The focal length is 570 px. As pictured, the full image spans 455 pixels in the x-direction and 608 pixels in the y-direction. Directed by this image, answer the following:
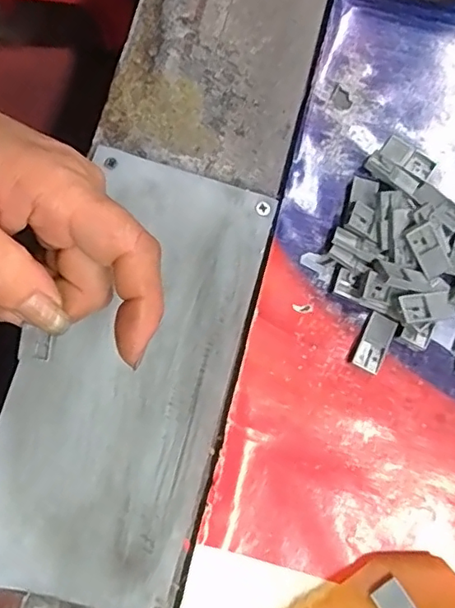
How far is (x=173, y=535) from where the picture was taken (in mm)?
243

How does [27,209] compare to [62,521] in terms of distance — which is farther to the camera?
[62,521]

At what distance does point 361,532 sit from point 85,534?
0.120 meters

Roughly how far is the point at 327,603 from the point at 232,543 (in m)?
0.046

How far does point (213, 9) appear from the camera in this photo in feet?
0.999

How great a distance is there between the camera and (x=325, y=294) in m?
0.277

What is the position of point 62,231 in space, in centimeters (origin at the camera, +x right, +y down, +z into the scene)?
(-6.1, -2.7, 20.3)

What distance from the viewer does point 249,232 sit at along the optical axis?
272 millimetres

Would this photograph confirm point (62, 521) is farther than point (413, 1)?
No

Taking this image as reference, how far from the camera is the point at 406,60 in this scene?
304mm

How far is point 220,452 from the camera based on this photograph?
0.255 m

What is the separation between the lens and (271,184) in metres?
0.286

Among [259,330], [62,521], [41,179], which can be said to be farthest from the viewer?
[259,330]

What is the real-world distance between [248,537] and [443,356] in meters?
0.123

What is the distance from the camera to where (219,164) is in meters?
0.286

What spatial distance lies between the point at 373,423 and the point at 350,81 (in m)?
0.175

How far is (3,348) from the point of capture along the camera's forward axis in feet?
1.530

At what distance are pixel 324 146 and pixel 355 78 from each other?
0.144 ft

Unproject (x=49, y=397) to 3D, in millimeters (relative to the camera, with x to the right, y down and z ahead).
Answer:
(-78, 41, 246)

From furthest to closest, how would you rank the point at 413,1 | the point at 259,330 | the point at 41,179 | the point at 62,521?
the point at 413,1
the point at 259,330
the point at 62,521
the point at 41,179

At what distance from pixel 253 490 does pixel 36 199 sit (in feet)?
0.507

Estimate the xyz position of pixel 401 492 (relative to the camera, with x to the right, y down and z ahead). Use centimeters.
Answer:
(7.7, 8.4, 26.4)

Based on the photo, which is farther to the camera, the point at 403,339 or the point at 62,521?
the point at 403,339
